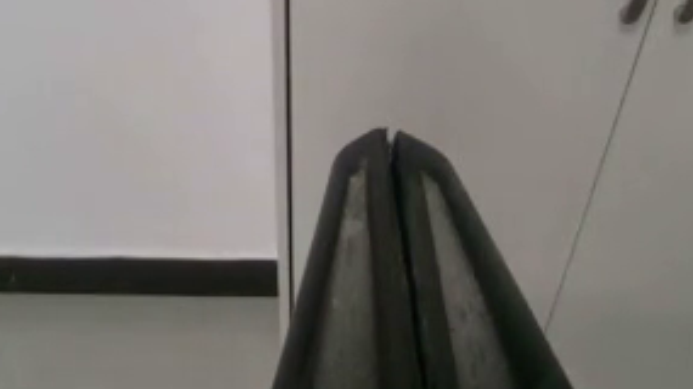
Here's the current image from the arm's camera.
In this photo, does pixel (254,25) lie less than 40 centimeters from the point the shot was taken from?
No

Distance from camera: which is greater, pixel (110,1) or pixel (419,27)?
pixel (110,1)

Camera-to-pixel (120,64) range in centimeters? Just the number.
85.5

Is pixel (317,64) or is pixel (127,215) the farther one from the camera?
pixel (127,215)

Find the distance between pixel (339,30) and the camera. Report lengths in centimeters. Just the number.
51.5

